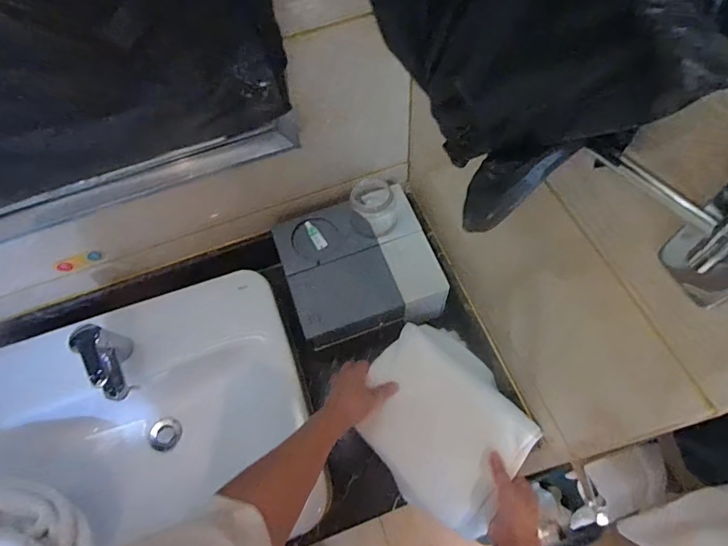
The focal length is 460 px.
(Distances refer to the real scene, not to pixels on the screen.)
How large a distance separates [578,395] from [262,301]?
531mm

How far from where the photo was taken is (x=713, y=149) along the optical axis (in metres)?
0.254

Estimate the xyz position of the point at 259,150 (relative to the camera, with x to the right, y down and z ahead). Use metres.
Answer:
(-0.151, -0.177, 0.660)

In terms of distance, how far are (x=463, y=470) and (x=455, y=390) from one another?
114 mm

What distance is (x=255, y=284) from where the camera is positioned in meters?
0.803

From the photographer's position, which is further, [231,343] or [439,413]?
[231,343]

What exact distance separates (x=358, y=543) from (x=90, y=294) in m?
0.944

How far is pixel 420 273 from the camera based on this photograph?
2.527 feet

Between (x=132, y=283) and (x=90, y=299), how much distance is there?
78 millimetres

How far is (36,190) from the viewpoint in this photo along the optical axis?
0.576 metres

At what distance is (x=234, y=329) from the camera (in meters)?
0.808

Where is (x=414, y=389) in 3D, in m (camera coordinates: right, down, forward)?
(0.077, 0.179, 0.704)

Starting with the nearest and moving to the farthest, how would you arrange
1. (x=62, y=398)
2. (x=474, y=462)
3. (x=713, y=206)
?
1. (x=713, y=206)
2. (x=474, y=462)
3. (x=62, y=398)

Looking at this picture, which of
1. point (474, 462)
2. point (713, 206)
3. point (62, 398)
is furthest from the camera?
point (62, 398)

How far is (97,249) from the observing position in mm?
739

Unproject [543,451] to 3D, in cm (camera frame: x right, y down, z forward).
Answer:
(27.3, 27.2, 69.5)

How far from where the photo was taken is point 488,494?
25.47 inches

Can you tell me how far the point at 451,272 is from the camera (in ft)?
2.594

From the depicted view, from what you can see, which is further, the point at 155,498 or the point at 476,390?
the point at 155,498

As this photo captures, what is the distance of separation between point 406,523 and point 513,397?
76.0cm

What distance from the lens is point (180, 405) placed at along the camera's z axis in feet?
2.720

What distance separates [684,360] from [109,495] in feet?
2.824

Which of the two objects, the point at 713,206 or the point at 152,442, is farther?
the point at 152,442
